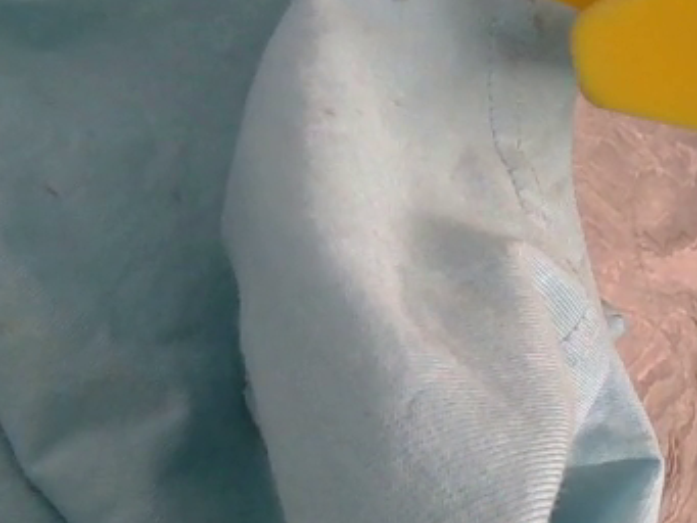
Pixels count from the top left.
Which is at a greater distance from the camera, the surface at (x=595, y=35) or the t-shirt at (x=405, y=405)?
the surface at (x=595, y=35)
What's the range from the camera to the surface at (x=663, y=378)?
The camera is 307 millimetres from the surface at (x=663, y=378).
camera to the surface at (x=52, y=511) distance pls
147 millimetres or so.
Give the 3D distance separating the surface at (x=13, y=219) and the t-shirt at (x=405, y=405).
I'd say 98 millimetres.
Distance of the surface at (x=411, y=421) relative to the surface at (x=663, y=378)?
About 264 millimetres.
The surface at (x=305, y=70): less than 300 millimetres from camera? Answer yes or no.
yes
